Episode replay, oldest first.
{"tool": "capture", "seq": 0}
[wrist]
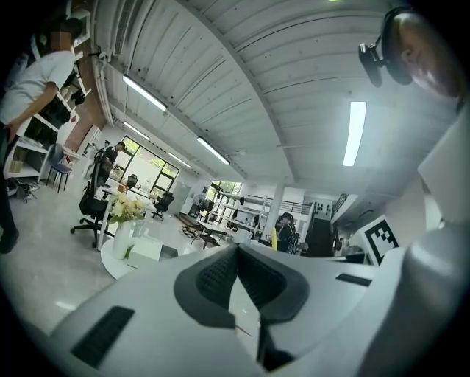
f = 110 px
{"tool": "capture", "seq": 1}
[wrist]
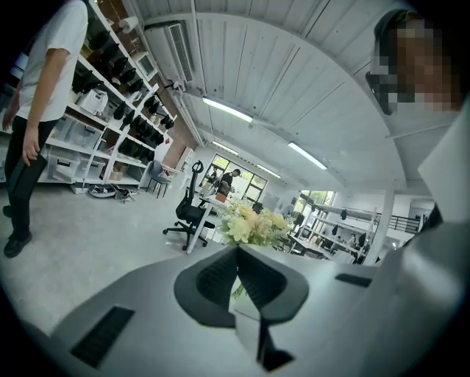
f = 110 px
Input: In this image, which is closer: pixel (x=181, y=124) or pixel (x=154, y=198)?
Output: Pixel (x=154, y=198).
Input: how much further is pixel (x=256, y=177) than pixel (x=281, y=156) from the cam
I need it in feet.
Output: 3.4 feet.
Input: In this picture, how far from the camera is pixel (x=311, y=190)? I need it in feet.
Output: 13.8 feet.
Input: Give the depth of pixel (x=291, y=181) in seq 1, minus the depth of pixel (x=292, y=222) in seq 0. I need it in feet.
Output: 8.0 feet.
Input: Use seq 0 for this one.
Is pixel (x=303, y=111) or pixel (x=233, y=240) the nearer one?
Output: Pixel (x=303, y=111).
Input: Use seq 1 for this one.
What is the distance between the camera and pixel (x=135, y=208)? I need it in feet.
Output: 4.9 feet.
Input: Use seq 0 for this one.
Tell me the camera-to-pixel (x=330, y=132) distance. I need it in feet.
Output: 5.0 feet.
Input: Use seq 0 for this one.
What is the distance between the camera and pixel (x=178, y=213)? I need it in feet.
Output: 17.1 feet.
